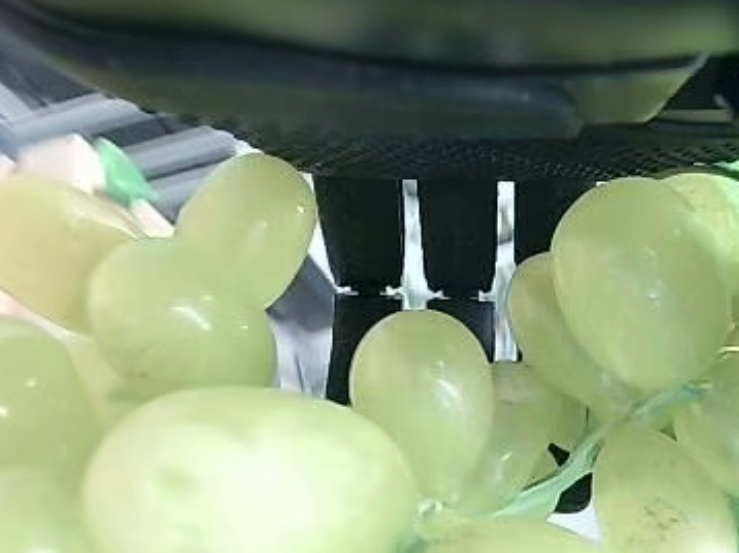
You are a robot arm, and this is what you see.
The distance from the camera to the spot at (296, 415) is 2.8 inches.
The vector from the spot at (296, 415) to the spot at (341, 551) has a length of 0.6 inches.
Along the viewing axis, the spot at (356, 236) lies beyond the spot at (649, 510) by 1.6 inches.
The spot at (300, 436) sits 2.7 inches from the camera.
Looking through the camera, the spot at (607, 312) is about 2.8 inches away.
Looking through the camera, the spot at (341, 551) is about 2.6 inches away.
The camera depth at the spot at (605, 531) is 3.3 inches.
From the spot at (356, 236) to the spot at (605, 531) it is 2.6 inches.
